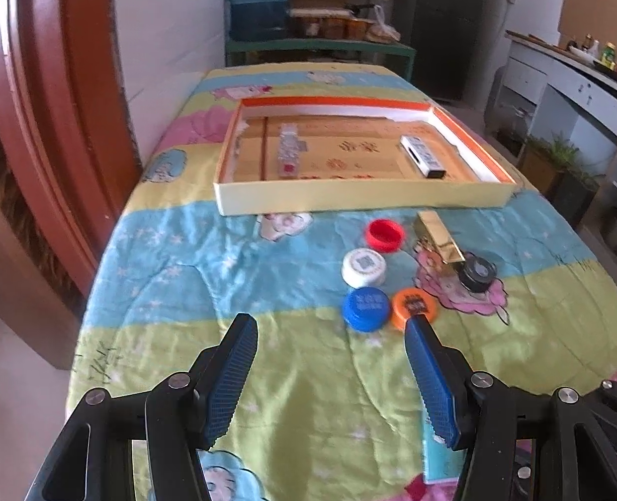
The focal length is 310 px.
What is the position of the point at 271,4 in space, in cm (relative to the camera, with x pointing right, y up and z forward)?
(-17.5, 98.2, 93.7)

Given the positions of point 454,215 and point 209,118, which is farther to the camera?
point 209,118

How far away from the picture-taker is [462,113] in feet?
6.493

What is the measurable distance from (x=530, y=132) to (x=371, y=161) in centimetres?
137.6

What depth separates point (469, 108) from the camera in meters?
2.091

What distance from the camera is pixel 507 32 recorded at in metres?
1.020

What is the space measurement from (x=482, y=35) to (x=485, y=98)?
0.558m

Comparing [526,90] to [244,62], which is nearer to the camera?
[526,90]

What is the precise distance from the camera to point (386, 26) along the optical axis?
1.053 metres

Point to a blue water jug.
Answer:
[260, 0]

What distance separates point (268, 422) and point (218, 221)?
0.170 m

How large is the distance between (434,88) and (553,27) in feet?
3.681

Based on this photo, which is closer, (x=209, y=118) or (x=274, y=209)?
(x=274, y=209)

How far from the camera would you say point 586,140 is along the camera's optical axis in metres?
1.008

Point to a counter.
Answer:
[612, 98]

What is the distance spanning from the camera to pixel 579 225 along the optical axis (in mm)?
938

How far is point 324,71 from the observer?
0.652 meters

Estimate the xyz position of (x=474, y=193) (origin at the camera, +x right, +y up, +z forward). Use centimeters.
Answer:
(16.4, 5.6, 27.0)

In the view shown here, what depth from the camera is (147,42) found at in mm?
311
